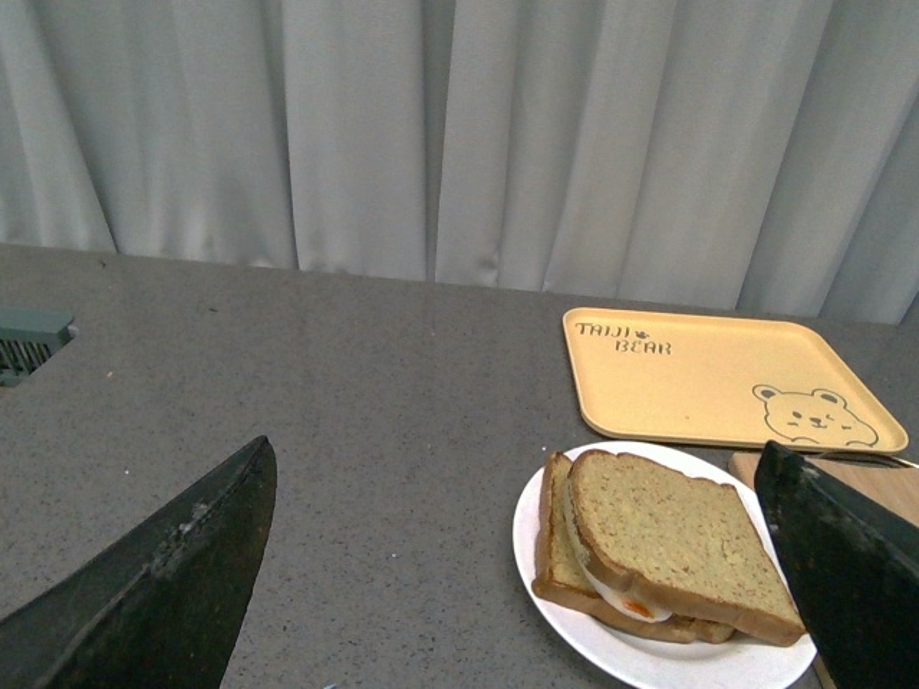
[INFO] Euclidean distance to the top slice from fingertips (metres): 0.290
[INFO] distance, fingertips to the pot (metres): Pot not found.
[INFO] Vertical direction from the gripper's centerline to the plate seen at (539, 551) in wrist view: down
